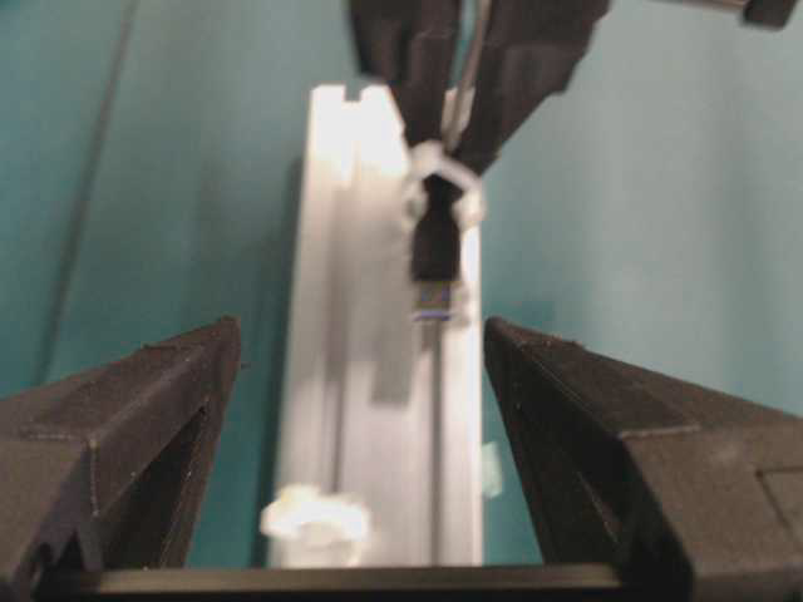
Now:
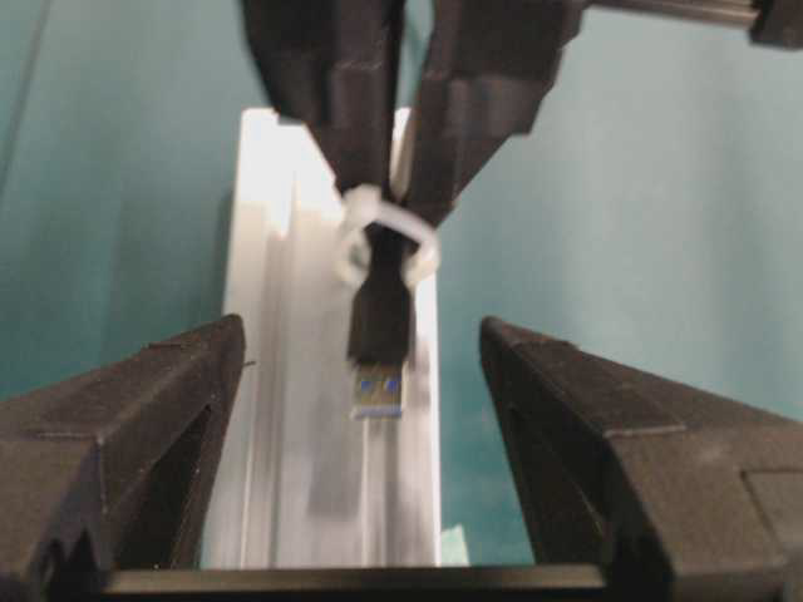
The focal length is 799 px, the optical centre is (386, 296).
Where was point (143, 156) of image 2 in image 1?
[225, 127]
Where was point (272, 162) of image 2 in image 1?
[338, 132]
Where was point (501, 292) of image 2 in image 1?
[529, 246]
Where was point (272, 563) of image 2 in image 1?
[339, 454]
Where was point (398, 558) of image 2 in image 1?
[443, 453]
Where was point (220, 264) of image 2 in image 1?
[291, 217]
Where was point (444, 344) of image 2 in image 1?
[481, 287]
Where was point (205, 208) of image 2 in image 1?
[278, 171]
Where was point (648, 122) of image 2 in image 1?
[657, 108]
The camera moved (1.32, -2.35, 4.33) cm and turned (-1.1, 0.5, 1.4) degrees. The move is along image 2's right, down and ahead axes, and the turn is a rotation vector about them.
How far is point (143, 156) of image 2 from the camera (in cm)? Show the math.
Same point in image 1: (225, 127)
Lens distortion: small
With the camera's turn undone = (225, 127) rotated by (1.1, -0.5, -1.4) degrees = (213, 115)
Shift in x = 213 - 143 = 70 px
Pixels from centre = 213 - 386 = -173 px
Depth = (focal length * move right - pixels from centre * move ahead) / shift = (799 * 1.32 - (-173) * 4.33) / 70 = (1054.68 - (-749.09)) / 70 = 1803.77 / 70 = 25.8 cm
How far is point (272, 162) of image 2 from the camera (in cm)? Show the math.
Same point in image 1: (338, 132)
Lens distortion: small
With the camera's turn undone = (338, 132) rotated by (1.1, -0.5, -1.4) degrees = (327, 117)
Shift in x = 327 - 272 = 55 px
Pixels from centre = 327 - 386 = -59 px
Depth = (focal length * move right - pixels from centre * move ahead) / shift = (799 * 1.32 - (-59) * 4.33) / 55 = (1054.68 - (-255.47)) / 55 = 1310.15 / 55 = 23.8 cm
